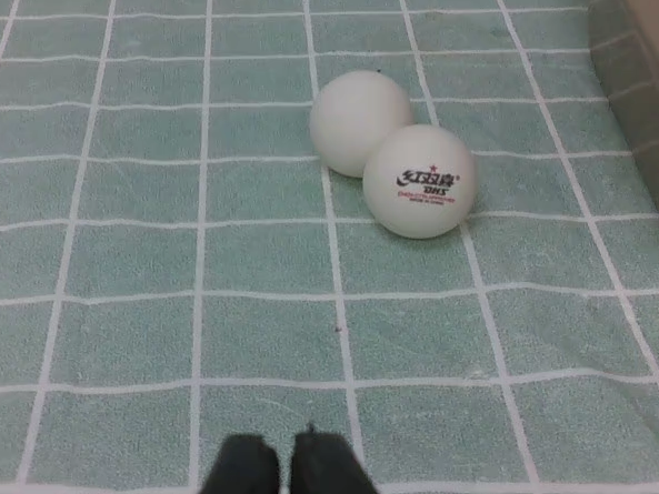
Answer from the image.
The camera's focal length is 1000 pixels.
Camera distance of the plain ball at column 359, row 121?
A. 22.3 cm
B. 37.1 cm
B

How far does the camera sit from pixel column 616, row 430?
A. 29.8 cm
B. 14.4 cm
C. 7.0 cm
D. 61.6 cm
A

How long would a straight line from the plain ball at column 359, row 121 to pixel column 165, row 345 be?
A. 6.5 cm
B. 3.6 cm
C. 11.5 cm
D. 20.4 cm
C

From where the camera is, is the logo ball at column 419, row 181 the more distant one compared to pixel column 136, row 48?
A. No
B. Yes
A

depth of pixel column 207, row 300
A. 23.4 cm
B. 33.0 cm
B

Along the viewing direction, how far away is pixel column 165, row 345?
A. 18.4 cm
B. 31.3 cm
B

